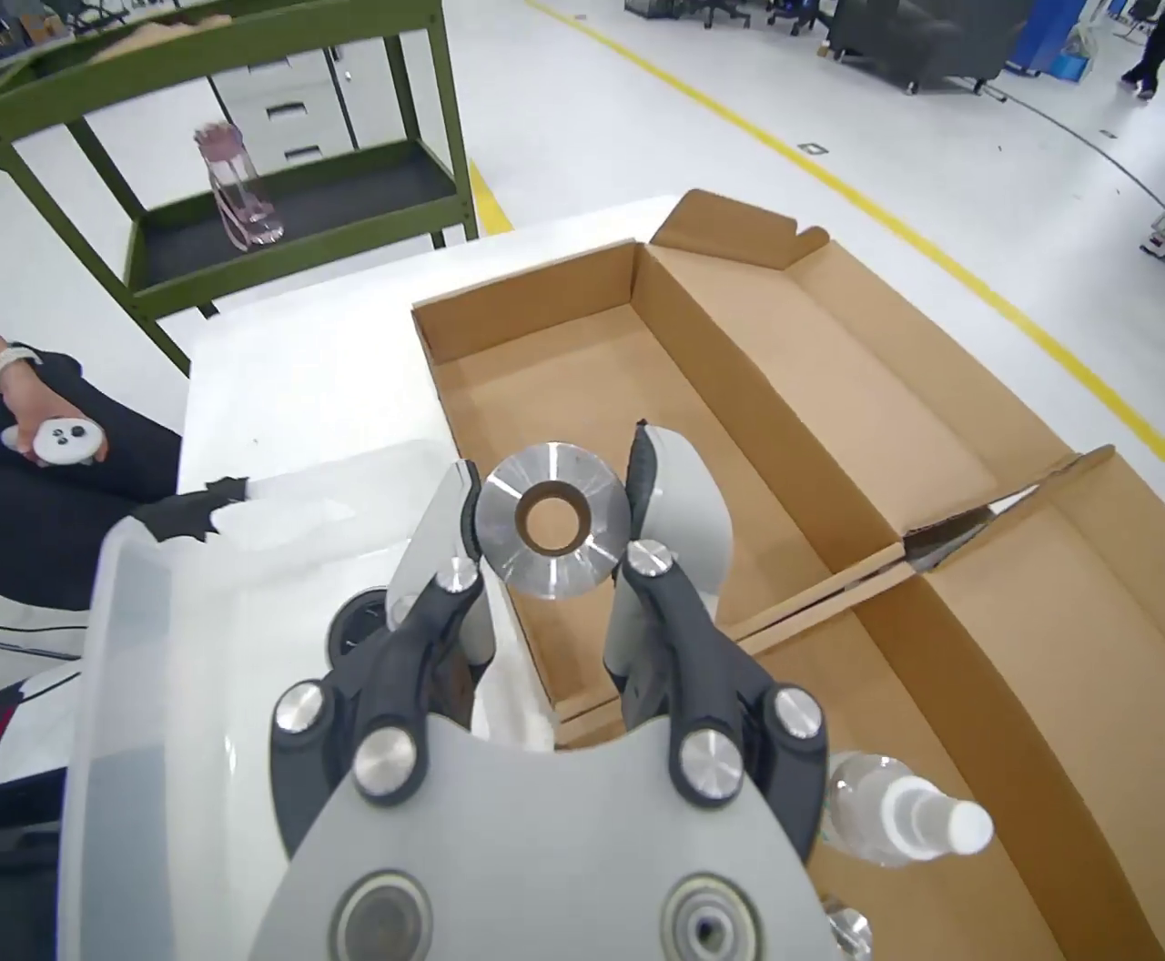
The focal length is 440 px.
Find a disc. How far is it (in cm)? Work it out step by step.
Location: (548, 579)
Edges: (498, 465), (607, 574)
Apparent size = √((607 - 498)² + (574 - 465)²) = 154 px
Physical size ≈ 4.0 cm
Depth = focal length · physical size / apparent size = 440 · 4.0 / 154 = 11.4 cm
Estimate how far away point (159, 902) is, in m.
0.200
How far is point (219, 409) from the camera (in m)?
0.401
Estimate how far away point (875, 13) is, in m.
2.261
